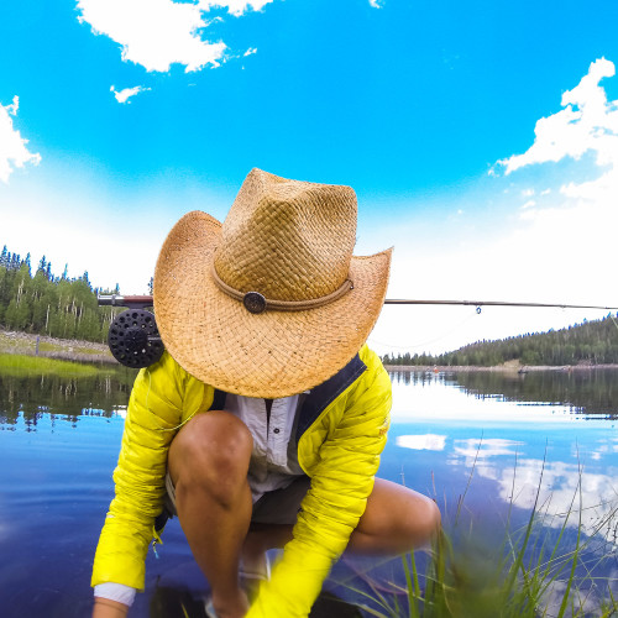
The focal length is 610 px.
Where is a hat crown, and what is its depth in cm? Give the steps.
Position in the image: (287, 237)
Edges: (214, 256), (355, 221)
Size in the image = √((355 - 214)² + (256 - 221)²) = 145 px
True size ≈ 19.0 cm
Distance from the camera = focal length · true size / size in the image = 610 · 19.0 / 145 = 79.9 cm
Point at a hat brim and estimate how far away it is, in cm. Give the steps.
Position in the image: (265, 334)
Edges: (156, 299), (364, 341)
Size in the image = √((364 - 156)² + (341 - 299)²) = 212 px
True size ≈ 26.8 cm
Distance from the camera = focal length · true size / size in the image = 610 · 26.8 / 212 = 77.1 cm
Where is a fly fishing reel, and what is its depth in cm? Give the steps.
Position in the image: (134, 333)
Edges: (122, 297), (143, 366)
Size in the image = √((143 - 122)² + (366 - 297)²) = 72 px
True size ≈ 9.7 cm
Distance from the camera = focal length · true size / size in the image = 610 · 9.7 / 72 = 82.2 cm
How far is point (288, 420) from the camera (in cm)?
93.5
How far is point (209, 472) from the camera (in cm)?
84.1
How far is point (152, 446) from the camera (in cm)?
89.5
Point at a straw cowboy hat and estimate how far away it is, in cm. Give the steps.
Position in the image: (270, 288)
Edges: (168, 350), (354, 236)
Size in the image = √((354 - 168)² + (350 - 236)²) = 218 px
True size ≈ 28.2 cm
Distance from the camera = focal length · true size / size in the image = 610 · 28.2 / 218 = 78.9 cm
